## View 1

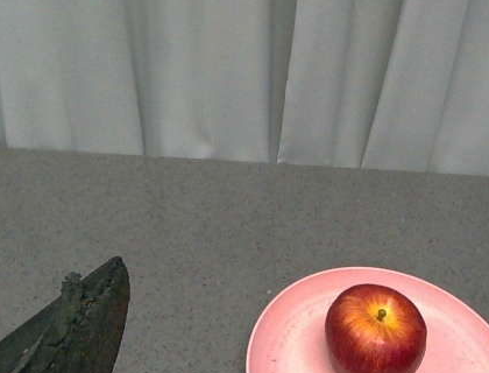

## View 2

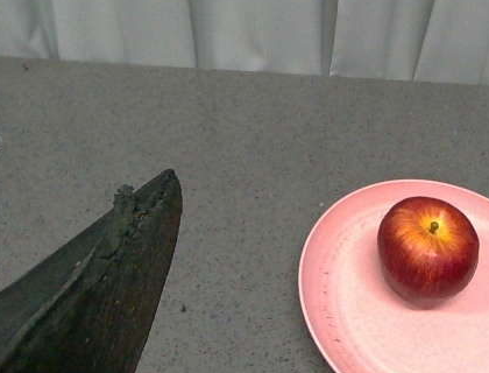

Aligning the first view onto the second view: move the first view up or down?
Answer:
up
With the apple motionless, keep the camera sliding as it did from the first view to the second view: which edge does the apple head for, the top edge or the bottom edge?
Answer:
the top edge
